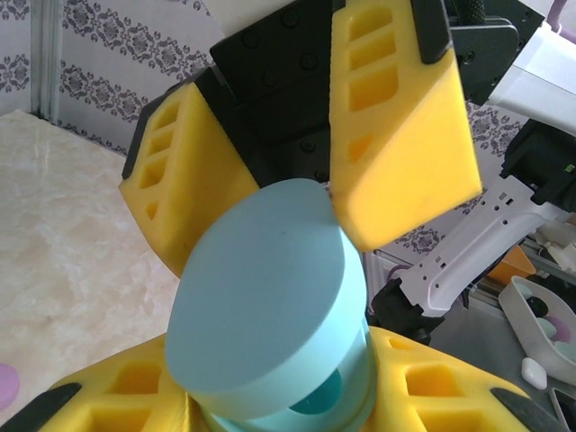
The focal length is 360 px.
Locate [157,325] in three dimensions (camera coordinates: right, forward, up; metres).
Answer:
(-0.164, 0.463, -0.140)

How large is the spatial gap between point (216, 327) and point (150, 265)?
1.666ft

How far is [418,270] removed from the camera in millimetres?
464

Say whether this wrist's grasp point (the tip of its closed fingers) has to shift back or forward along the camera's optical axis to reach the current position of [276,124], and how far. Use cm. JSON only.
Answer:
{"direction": "forward", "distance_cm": 5.1}

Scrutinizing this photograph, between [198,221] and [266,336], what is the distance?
2.04 inches

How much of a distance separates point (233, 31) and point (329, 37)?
0.116 ft

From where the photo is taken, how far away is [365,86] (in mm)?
78

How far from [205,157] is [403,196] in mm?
67

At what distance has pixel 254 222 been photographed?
8.3 centimetres

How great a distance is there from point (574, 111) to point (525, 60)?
0.324 ft

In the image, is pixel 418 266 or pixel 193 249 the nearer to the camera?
pixel 193 249

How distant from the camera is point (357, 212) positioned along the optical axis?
0.068 m

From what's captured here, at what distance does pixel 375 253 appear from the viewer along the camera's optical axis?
816mm

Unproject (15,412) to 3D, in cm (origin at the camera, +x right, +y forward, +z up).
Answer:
(-4.6, 6.1, -3.4)

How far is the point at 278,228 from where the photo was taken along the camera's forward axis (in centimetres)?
7.7

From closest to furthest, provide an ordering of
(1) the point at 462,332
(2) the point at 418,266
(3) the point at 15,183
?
(2) the point at 418,266 < (3) the point at 15,183 < (1) the point at 462,332

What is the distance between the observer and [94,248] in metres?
0.518

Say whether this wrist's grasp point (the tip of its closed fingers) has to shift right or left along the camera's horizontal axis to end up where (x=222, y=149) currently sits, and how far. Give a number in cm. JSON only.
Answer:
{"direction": "left", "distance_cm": 2.2}

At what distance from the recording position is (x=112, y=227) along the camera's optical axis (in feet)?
1.857

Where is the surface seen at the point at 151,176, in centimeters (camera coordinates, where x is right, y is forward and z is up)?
(-4.0, 11.0, 1.3)

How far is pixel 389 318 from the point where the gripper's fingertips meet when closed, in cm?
42.9

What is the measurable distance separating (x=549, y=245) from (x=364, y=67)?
1.498 m

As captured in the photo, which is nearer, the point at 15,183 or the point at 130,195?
the point at 130,195

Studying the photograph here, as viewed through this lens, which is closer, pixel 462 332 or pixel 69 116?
pixel 462 332

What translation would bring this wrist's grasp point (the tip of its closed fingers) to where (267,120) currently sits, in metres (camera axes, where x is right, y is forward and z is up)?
(-0.007, 0.050, 0.074)

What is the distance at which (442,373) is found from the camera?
7.2cm

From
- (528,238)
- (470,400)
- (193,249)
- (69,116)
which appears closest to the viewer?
(470,400)
